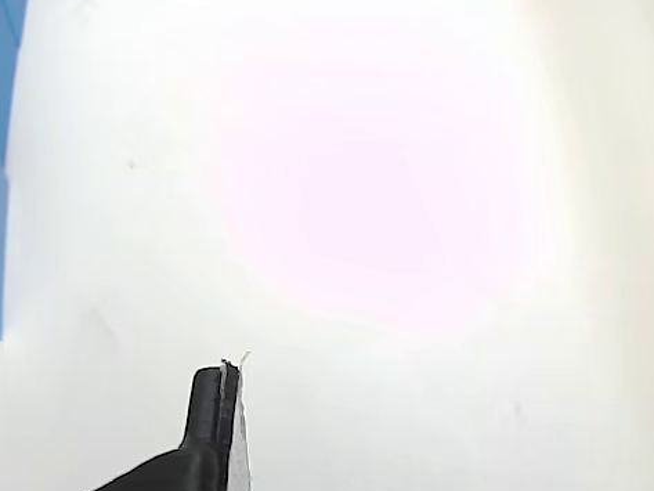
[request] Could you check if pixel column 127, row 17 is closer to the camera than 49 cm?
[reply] Yes.
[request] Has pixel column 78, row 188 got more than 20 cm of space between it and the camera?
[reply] Yes.
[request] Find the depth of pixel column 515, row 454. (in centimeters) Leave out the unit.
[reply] 24.8
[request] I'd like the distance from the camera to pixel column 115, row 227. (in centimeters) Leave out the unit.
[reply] 26.6
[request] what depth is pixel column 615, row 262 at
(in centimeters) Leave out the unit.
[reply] 27.1
